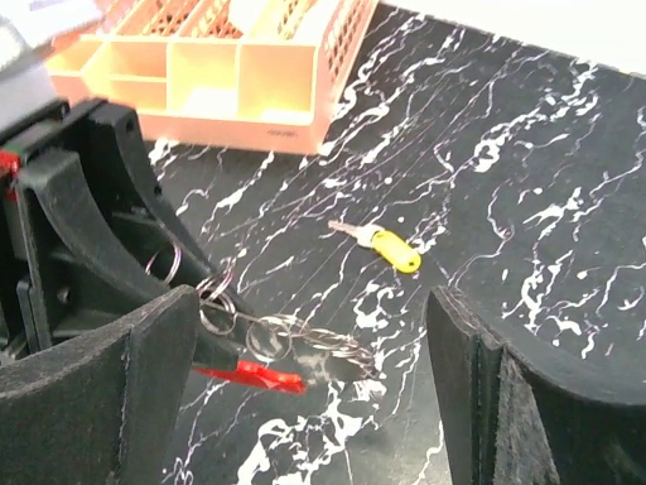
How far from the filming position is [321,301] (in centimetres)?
41.2

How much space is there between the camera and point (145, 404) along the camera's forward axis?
0.342 feet

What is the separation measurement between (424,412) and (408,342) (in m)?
0.05

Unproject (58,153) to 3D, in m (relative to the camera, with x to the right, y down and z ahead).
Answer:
(-0.094, -0.032, 0.178)

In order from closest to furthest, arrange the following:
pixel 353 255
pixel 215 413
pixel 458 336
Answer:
pixel 458 336
pixel 215 413
pixel 353 255

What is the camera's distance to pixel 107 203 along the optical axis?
22.1cm

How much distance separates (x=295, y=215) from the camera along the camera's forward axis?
469 mm

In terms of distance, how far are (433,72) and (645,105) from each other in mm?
218

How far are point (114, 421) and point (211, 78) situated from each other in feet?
1.68

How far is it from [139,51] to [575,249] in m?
0.48

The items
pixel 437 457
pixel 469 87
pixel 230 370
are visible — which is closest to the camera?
pixel 230 370

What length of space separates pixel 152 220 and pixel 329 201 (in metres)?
0.26

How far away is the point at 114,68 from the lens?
54.3cm

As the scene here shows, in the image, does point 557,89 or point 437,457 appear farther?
point 557,89

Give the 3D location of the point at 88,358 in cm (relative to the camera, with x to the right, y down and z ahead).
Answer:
(-4.1, 2.0, 8.8)

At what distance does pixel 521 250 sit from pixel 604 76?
9.72 inches

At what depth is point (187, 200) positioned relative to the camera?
0.51m

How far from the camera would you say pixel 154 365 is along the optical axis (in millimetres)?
110

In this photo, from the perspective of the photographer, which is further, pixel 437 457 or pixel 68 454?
pixel 437 457

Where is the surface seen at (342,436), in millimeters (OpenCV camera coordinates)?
(14, 135, 347)

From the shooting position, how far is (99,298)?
0.687 ft

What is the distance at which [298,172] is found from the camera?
1.645 feet
